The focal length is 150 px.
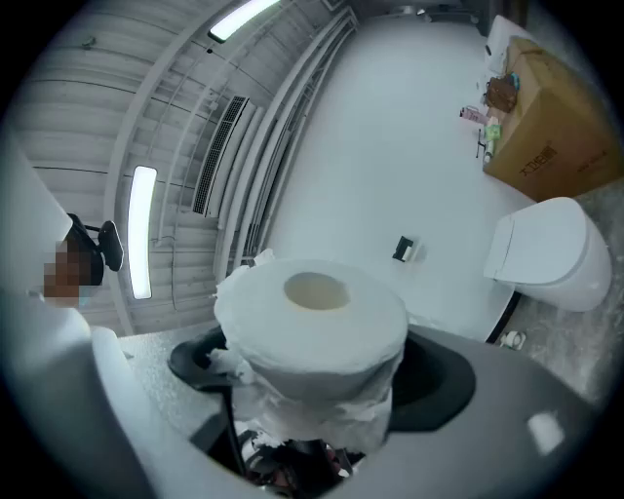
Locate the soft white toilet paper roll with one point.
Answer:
(312,318)

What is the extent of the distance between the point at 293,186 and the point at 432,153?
1.571 m

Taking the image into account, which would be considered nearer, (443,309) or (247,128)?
(443,309)

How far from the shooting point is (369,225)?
130.6cm

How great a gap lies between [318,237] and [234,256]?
3.916 ft

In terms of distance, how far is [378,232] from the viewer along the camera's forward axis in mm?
1257

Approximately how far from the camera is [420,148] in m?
1.019

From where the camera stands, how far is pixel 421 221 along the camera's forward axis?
105.7 centimetres

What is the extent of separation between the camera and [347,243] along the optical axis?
1.418 meters

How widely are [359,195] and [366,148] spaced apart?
0.529 meters

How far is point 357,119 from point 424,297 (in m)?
1.981

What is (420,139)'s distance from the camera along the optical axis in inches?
39.72

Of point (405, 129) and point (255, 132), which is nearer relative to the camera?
point (405, 129)

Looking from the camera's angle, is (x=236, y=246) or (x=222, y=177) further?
(x=236, y=246)

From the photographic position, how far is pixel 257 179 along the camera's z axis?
5.291ft

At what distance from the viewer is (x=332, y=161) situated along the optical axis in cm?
151.6

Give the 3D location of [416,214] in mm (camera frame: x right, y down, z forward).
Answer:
(883, -285, 1078)

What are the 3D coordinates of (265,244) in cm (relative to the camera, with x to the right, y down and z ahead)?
(-68.0, -6.4, 209.0)
